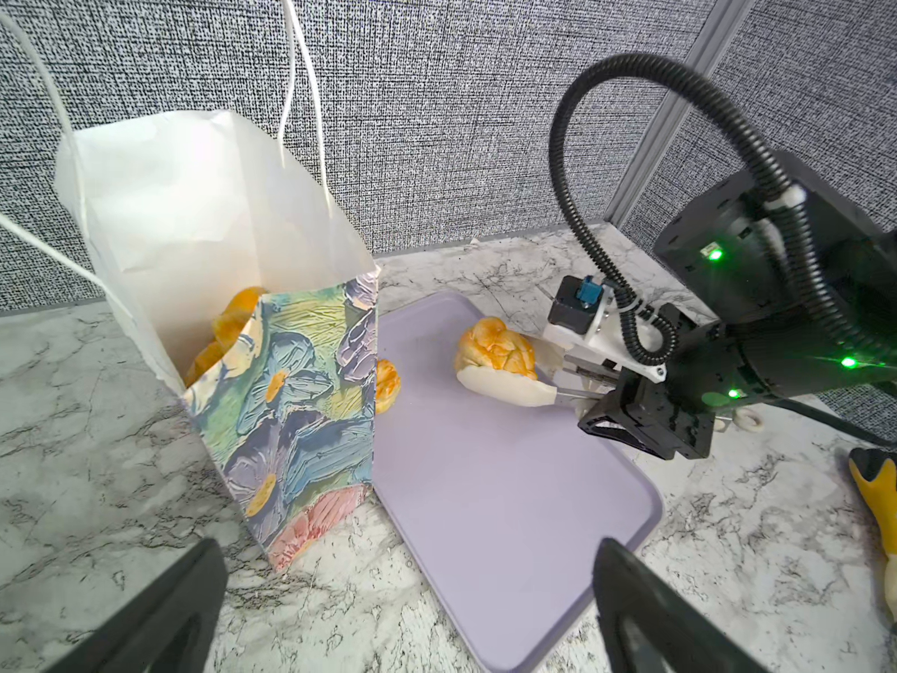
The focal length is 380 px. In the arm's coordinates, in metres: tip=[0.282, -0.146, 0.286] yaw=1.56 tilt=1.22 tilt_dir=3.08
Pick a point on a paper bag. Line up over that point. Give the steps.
Paper bag: pixel (200, 221)
Spot straight below the gripper: (356, 671)
Offset right in the picture ≈ -0.159 m
Offset up in the picture ≈ 0.258 m
Picture right, in the arm's axes = (cos(yaw), sin(yaw)) = (cos(1.56), sin(1.56)) = (0.011, 1.000)
Picture up, in the arm's axes = (-sin(yaw), cos(yaw)) = (-1.000, 0.011)
Move = offset right · picture right + offset up · picture up = -0.159 · (0.011, 1.000) + 0.258 · (-1.000, 0.011) = (-0.260, -0.156) m
Target = tip + move = (0.282, -0.146) + (-0.260, -0.156) = (0.022, -0.302) m
Length of the move = √((-0.260)² + (-0.156)²) = 0.303 m
Lined up before the move (within 0.02 m)? 0.303 ≥ 0.02, so no
